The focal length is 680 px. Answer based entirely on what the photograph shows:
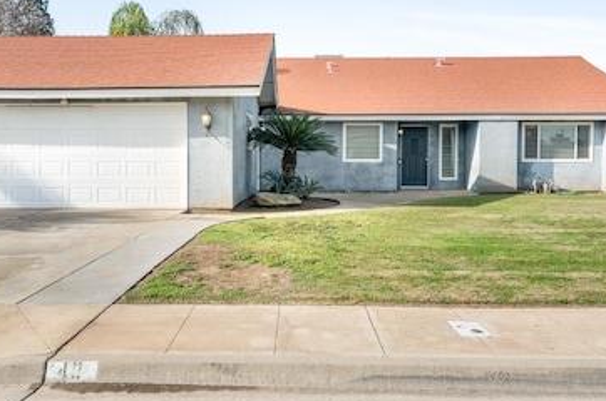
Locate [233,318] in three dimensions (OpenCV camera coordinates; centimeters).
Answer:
(-63, 107, 620)

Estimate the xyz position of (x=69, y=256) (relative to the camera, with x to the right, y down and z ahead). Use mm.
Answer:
(-3189, 764, 9202)

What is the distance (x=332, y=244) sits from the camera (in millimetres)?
10080

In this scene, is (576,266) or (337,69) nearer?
(576,266)

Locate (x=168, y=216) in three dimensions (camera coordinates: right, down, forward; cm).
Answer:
(-275, 32, 1382)

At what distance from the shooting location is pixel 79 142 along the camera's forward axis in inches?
595

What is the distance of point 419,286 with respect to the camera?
7.45 meters

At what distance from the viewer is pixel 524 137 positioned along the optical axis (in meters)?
21.9

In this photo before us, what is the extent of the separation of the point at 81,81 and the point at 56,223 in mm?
3992

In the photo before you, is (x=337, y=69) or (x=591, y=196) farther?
(x=337, y=69)

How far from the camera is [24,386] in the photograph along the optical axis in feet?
16.1

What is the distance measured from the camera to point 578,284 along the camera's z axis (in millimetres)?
7618

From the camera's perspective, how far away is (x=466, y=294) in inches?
281

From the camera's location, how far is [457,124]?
2287 cm

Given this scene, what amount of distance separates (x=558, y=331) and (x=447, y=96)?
17.4 metres

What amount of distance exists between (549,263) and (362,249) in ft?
8.04

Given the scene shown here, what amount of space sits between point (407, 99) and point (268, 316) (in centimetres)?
1702

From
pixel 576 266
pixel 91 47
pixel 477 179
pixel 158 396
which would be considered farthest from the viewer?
pixel 477 179

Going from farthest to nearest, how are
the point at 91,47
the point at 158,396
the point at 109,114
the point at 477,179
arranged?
the point at 477,179, the point at 91,47, the point at 109,114, the point at 158,396

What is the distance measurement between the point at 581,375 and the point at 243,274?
3975 mm

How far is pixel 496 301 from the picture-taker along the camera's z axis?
272 inches

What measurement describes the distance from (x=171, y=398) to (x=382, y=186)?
17.5 meters

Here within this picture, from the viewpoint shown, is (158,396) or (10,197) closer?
(158,396)
